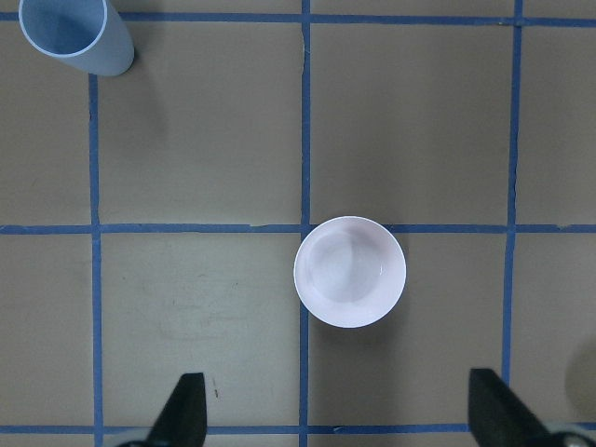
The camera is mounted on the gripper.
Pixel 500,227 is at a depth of 19.7 inches.
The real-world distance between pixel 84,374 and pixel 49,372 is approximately 1.6 inches.
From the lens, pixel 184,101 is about 19.2 inches away.
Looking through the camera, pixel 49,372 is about 19.6 inches away.
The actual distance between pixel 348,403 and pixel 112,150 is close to 15.7 inches.
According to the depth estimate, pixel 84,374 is 19.6 inches from the camera.
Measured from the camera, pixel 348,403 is 20.0 inches away.
